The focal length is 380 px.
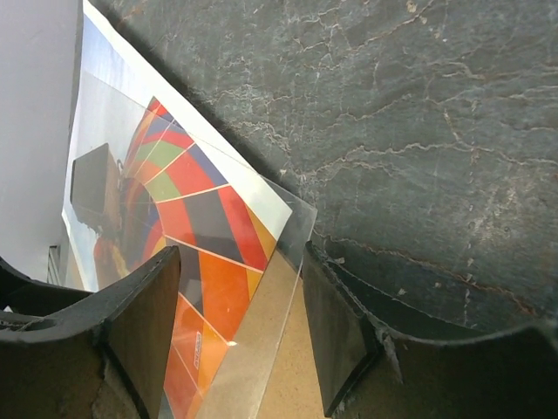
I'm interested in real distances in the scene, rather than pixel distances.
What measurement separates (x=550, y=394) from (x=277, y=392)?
152mm

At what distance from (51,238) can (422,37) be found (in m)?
0.711

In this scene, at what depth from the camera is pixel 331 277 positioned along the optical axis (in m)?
0.108

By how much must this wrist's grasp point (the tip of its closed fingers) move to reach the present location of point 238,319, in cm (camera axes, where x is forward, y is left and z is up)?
(4.4, 0.5, -3.9)

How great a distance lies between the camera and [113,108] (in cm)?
34.2

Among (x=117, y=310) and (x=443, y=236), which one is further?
(x=443, y=236)

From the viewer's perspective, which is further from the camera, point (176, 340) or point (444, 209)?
point (176, 340)

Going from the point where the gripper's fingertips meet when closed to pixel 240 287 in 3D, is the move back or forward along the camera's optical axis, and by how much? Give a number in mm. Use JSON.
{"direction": "forward", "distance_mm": 42}

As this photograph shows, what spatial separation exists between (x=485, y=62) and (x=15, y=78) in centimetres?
61.0

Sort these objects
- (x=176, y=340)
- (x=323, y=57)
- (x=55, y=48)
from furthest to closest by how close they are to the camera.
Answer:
(x=55, y=48), (x=176, y=340), (x=323, y=57)

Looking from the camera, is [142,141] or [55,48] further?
[55,48]

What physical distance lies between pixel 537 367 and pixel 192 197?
20.8 centimetres

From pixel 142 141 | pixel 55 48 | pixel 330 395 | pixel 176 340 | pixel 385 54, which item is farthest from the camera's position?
pixel 55 48

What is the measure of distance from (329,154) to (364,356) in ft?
0.300

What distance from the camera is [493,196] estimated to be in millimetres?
107

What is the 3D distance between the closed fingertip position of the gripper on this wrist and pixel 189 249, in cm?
9.3

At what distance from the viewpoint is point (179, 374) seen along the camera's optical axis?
24.5 cm

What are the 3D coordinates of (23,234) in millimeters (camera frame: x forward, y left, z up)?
(619, 448, -44)

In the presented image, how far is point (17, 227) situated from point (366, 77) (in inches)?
26.66

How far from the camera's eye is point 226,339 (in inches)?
7.92

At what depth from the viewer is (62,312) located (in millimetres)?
77

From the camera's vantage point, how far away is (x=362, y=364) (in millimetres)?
75

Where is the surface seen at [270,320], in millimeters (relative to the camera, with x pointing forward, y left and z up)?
(174, 4, -51)

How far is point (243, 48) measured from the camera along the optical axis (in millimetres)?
192

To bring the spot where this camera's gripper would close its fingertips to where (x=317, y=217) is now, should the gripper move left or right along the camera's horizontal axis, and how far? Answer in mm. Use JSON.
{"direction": "right", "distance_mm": 31}

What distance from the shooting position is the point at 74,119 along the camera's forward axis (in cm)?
46.7

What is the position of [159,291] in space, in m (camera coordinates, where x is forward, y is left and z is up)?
(0.108, 0.035, -0.024)
